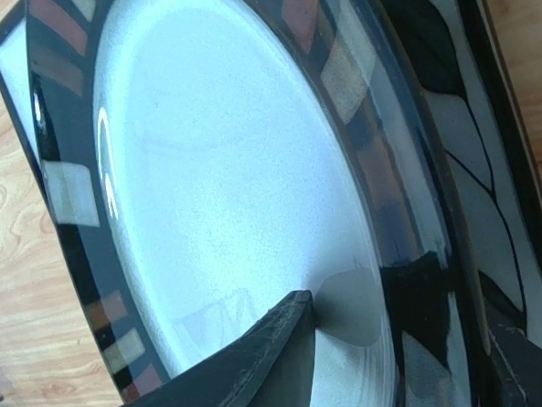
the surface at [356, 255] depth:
5.6 in.
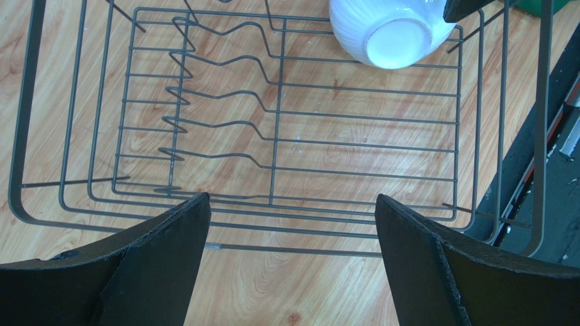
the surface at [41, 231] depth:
13.3 in.
